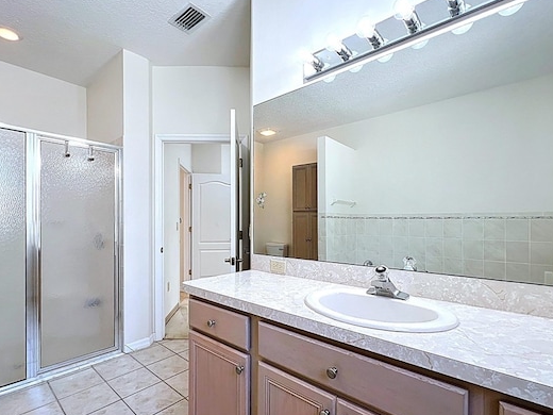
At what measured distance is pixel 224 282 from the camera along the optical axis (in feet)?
4.62

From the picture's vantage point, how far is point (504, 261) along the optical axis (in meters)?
1.12

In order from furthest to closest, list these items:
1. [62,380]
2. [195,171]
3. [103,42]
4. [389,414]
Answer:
[195,171]
[103,42]
[62,380]
[389,414]

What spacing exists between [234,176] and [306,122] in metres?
0.62

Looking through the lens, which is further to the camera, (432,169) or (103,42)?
(103,42)

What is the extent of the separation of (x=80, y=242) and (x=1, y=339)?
82cm

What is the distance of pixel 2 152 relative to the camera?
1889 mm

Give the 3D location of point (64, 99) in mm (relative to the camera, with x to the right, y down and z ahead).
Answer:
(-2234, -1124, 2948)

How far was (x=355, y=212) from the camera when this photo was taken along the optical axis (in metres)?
1.52

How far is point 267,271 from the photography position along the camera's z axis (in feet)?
5.84

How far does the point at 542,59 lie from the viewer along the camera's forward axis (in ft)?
3.63

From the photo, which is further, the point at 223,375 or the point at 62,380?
the point at 62,380

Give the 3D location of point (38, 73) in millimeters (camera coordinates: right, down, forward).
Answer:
(-2377, -1323, 2794)

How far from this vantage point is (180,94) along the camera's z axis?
9.39 ft

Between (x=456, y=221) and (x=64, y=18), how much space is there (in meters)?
2.85

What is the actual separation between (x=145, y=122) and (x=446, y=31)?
235cm

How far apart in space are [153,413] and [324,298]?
1331mm

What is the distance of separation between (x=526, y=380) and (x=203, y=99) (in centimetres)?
293

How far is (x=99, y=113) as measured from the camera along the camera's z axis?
2852mm

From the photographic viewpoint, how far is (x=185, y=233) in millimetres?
4409

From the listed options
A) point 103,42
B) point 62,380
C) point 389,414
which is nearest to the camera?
point 389,414

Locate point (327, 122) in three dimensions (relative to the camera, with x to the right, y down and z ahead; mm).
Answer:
(262, -449, 1634)
